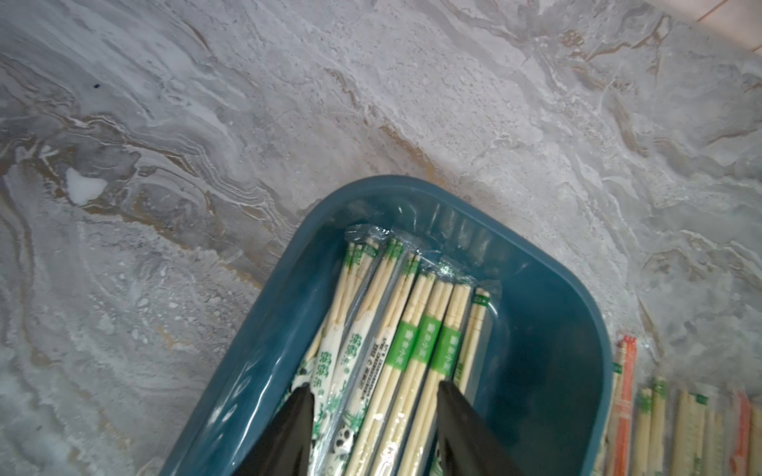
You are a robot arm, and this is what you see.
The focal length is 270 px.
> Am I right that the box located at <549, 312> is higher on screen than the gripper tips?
Yes.
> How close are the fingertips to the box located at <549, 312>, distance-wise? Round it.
Roughly 11 centimeters.
